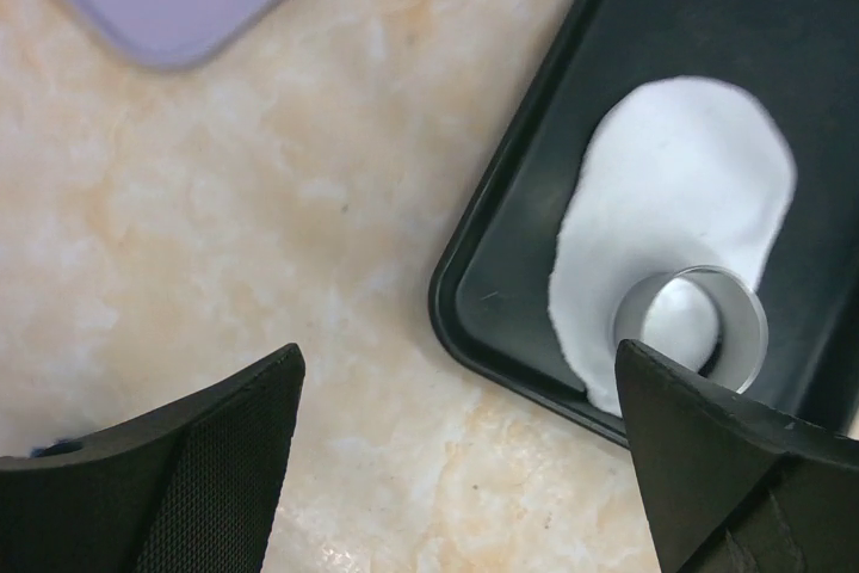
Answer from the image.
Increasing the gripper's distance from the white dough at column 680, row 202 requires a lateral move to the left.
Direction to move the gripper sideways, away from the black tray at column 846, row 62: left.
